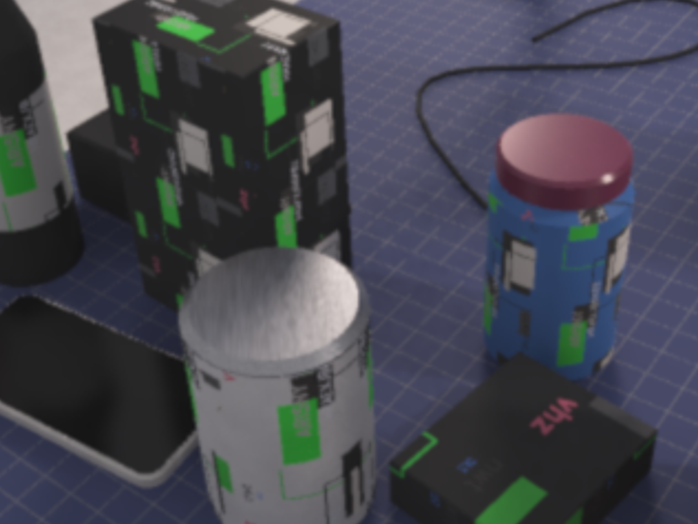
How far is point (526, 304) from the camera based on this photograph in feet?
1.664

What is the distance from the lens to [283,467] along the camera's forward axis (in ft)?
1.412

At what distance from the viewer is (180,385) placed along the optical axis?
0.534 meters

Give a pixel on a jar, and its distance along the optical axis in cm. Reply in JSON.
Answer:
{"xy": [557, 242], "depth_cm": 48.0}

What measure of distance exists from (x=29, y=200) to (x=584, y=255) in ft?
0.941

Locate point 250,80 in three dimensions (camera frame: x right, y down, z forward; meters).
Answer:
(-0.040, -0.074, 0.448)

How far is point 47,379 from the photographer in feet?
1.771

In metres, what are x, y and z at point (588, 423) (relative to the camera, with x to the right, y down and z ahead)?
(0.100, 0.068, 0.483)

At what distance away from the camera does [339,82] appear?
496mm

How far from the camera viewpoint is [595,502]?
0.460 meters

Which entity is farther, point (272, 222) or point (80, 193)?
point (80, 193)

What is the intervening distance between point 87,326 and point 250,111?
0.581 ft

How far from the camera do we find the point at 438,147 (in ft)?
2.276

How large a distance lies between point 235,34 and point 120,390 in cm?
18.3

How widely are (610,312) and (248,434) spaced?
190mm

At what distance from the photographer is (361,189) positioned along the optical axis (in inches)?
26.34
